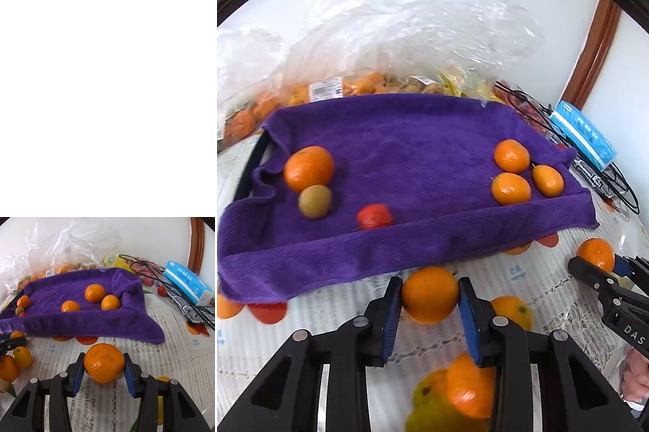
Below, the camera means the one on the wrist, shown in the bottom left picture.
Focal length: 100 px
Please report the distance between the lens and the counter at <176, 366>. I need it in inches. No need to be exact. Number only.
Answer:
4
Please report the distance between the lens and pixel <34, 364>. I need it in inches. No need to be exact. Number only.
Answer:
5
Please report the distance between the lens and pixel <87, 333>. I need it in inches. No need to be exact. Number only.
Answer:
6
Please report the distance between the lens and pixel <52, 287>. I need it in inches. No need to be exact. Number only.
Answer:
11
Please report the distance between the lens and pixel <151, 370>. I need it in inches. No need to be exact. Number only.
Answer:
4
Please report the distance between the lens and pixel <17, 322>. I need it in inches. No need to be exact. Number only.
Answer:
5
